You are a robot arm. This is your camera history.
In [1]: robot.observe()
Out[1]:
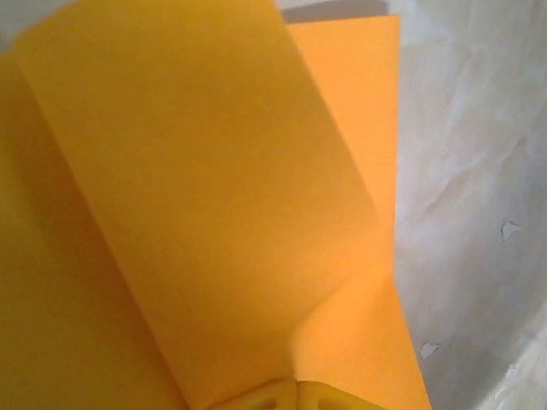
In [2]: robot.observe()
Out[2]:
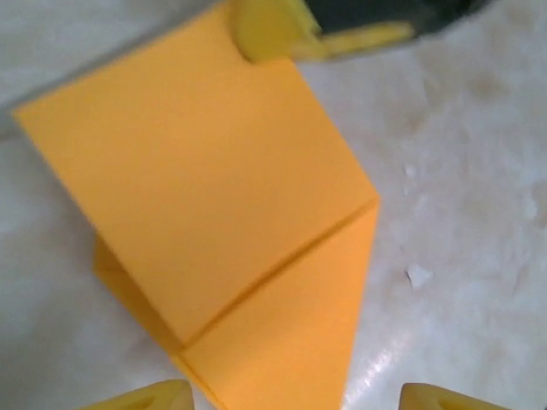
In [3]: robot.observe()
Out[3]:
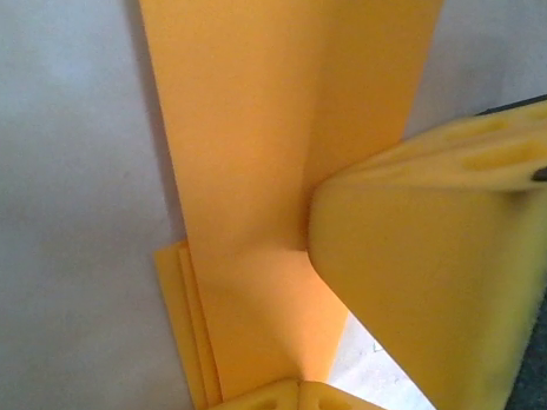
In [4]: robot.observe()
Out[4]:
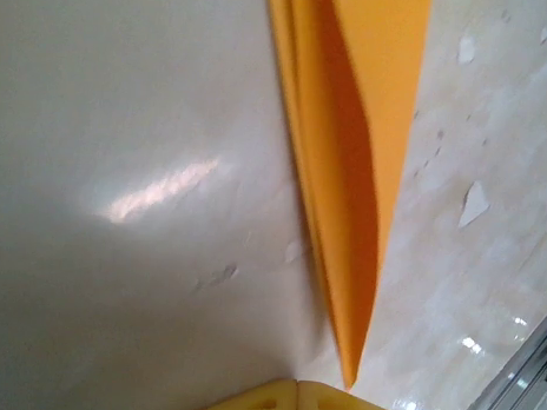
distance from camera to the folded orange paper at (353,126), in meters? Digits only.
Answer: 0.074
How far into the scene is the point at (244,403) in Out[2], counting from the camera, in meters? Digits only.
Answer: 0.172
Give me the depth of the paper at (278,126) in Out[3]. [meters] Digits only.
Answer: 0.071
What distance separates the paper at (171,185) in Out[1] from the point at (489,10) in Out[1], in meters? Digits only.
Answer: 0.095
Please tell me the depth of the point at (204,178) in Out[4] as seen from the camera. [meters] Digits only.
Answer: 0.063
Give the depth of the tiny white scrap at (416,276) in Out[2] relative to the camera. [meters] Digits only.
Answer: 0.234
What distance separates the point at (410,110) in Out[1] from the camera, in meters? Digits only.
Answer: 0.101
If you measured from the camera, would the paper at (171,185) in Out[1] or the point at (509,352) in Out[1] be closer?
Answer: paper at (171,185) in Out[1]
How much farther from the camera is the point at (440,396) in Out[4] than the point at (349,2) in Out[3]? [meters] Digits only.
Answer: 0.079
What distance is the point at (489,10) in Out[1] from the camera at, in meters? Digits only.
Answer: 0.114
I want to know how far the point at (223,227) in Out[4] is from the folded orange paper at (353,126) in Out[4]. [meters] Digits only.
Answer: 0.026
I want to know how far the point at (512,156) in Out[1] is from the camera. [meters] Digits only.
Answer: 0.141
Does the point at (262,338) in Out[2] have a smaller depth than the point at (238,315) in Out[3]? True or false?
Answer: False.
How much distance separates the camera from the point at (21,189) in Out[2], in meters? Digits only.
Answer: 0.192
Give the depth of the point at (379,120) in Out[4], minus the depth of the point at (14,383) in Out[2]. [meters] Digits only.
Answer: -0.096
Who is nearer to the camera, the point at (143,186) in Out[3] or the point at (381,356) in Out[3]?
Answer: point at (143,186) in Out[3]
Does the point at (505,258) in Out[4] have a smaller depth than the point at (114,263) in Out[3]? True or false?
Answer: False.
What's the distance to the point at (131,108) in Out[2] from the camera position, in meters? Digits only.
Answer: 0.169
